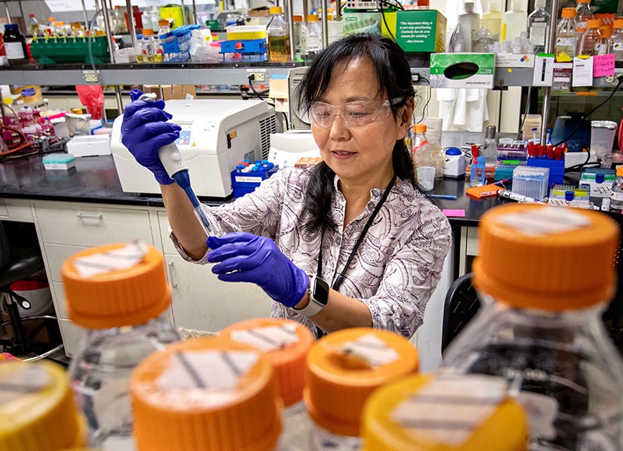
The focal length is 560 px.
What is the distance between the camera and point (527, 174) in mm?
2439

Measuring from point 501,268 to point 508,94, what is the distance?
5250mm

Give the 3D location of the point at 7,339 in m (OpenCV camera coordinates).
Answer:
(-1.80, 0.68, 3.30)

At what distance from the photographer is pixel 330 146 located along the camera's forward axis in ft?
4.72

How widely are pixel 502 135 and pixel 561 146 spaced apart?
691 mm

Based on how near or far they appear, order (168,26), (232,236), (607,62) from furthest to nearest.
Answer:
(168,26) → (607,62) → (232,236)

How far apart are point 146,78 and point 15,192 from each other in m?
0.89

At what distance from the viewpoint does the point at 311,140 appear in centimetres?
268

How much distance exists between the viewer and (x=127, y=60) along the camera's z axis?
334 centimetres

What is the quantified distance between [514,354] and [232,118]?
7.41 ft

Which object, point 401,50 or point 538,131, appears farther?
point 538,131

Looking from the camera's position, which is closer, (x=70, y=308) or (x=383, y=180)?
(x=70, y=308)

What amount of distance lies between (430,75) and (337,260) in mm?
1297

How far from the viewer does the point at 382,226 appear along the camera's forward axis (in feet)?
4.95

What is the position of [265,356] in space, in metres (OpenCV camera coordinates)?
(-0.04, 0.10, 0.44)

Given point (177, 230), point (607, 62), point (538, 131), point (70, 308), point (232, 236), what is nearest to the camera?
point (70, 308)

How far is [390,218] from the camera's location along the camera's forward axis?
151cm

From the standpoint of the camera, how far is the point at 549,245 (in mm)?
359

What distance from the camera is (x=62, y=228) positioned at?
290cm

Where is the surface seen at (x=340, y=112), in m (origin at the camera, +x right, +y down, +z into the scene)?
(0.07, -0.29, 1.42)

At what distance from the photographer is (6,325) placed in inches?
139

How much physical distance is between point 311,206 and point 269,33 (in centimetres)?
173

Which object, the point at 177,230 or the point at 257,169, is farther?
the point at 257,169
